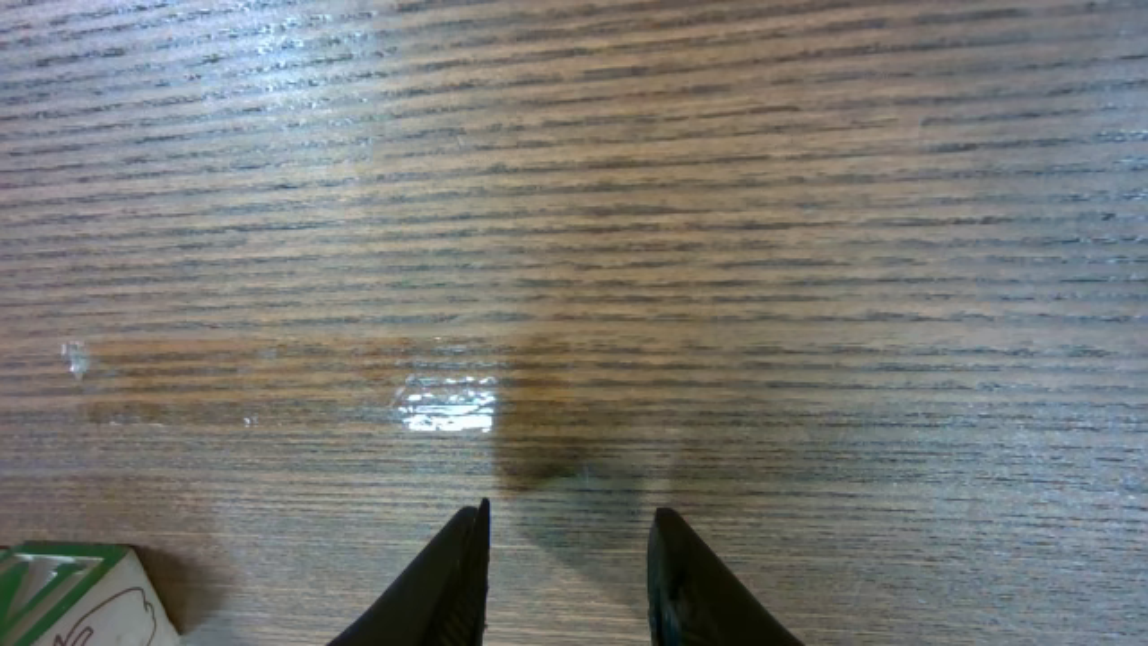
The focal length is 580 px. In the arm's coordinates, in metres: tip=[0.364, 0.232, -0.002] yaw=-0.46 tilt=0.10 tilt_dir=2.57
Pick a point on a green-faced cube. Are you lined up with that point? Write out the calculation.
Green-faced cube: at (65, 594)
Where the gripper would land: (572, 499)
Gap right in the picture ≈ -0.098 m
Gap up in the picture ≈ -0.024 m
Picture right, in the arm's axes = (cos(yaw), sin(yaw)) = (cos(-0.46), sin(-0.46)) = (0.896, -0.444)
Picture up, in the arm's axes = (-sin(yaw), cos(yaw)) = (0.444, 0.896)
Move = gap right × picture right + gap up × picture up = -0.098 × (0.896, -0.444) + (-0.024) × (0.444, 0.896) = (-0.098, 0.022) m
New position = tip + move = (0.364, 0.232) + (-0.098, 0.022) = (0.266, 0.254) m
Length of the move = √((-0.098)² + 0.022²) = 0.100 m
Lined up (within 0.02 m)? 0.100 ≥ 0.02, so no
